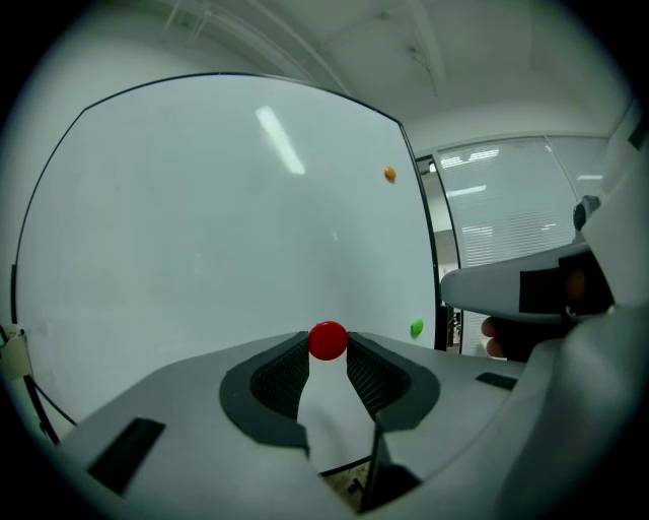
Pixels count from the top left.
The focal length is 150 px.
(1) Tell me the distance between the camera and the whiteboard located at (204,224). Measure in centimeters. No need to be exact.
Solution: roughly 16 cm
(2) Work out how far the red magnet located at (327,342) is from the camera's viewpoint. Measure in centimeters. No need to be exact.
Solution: roughly 9 cm
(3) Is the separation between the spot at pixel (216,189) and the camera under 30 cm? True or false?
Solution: true
